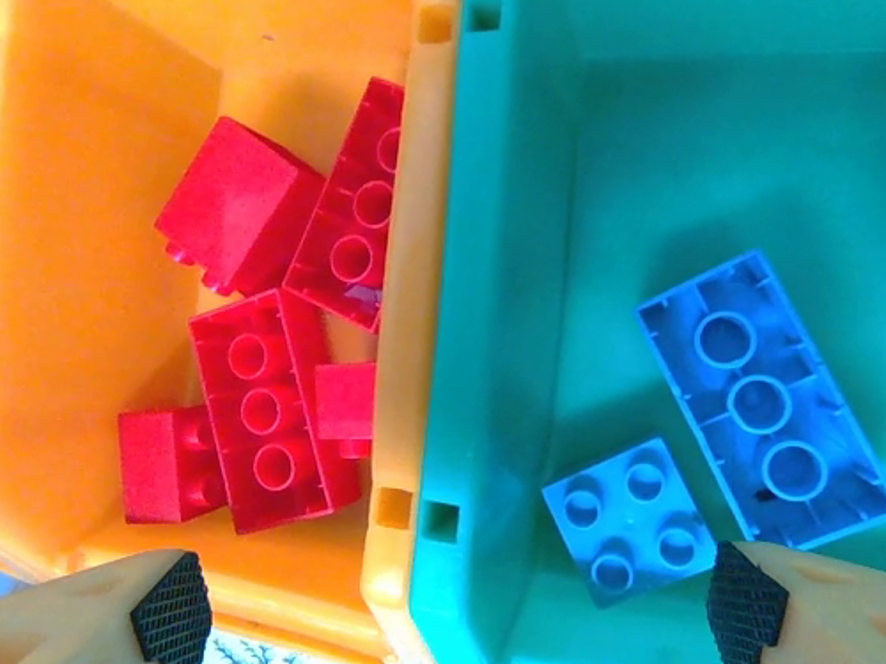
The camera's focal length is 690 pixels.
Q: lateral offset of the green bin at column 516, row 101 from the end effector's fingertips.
right by 1.1 centimeters
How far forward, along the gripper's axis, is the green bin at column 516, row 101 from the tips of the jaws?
about 5.9 centimeters
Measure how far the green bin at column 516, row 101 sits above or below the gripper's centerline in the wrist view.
up by 5.4 centimeters
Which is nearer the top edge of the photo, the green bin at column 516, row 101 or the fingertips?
the green bin at column 516, row 101
